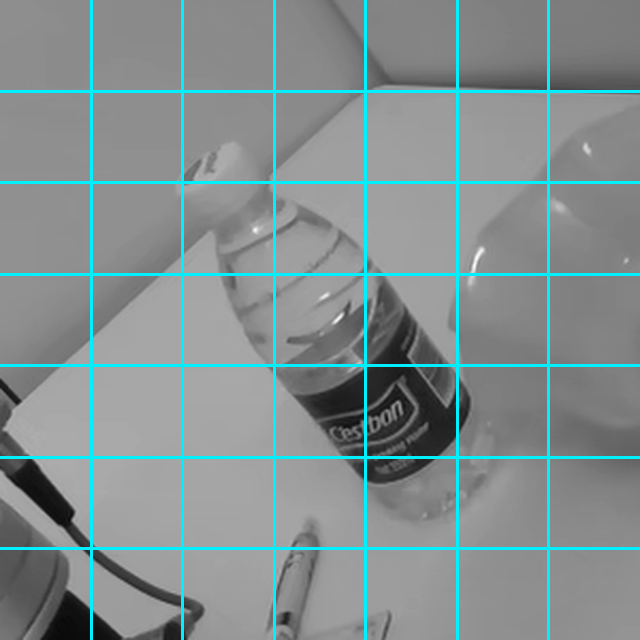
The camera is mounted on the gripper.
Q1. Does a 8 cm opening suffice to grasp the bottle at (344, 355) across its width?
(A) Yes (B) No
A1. A

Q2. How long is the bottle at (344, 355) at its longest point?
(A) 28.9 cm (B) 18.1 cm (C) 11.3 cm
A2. B

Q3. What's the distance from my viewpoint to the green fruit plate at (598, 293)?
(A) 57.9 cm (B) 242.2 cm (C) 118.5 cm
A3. A

